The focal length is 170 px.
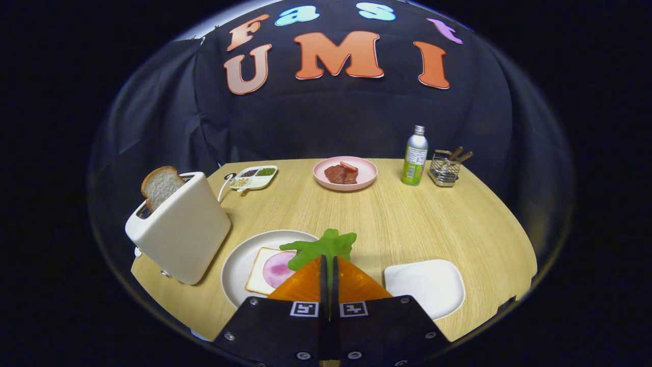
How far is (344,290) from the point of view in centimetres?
8.5

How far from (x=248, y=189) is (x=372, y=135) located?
0.559m

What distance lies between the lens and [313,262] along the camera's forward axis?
0.410ft

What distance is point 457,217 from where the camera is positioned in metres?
0.329

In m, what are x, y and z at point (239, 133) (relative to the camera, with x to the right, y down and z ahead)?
(-0.511, -0.366, 0.792)

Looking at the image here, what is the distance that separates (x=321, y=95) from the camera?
60.4cm

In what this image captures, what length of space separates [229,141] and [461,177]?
1207 mm

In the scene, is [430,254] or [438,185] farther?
[438,185]

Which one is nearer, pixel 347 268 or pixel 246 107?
pixel 347 268

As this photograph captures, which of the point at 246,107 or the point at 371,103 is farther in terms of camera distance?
the point at 246,107

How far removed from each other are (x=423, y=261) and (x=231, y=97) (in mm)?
1086

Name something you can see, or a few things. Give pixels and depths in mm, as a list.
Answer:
- plate [239,265]: 237 mm
- bread [259,272]: 217 mm

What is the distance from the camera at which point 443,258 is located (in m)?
0.237

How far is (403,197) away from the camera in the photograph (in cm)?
42.8

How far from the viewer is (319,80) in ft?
1.829

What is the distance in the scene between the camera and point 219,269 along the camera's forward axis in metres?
0.235

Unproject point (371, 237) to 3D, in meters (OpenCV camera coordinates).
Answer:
(0.082, 0.108, 0.314)

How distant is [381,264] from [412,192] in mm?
280
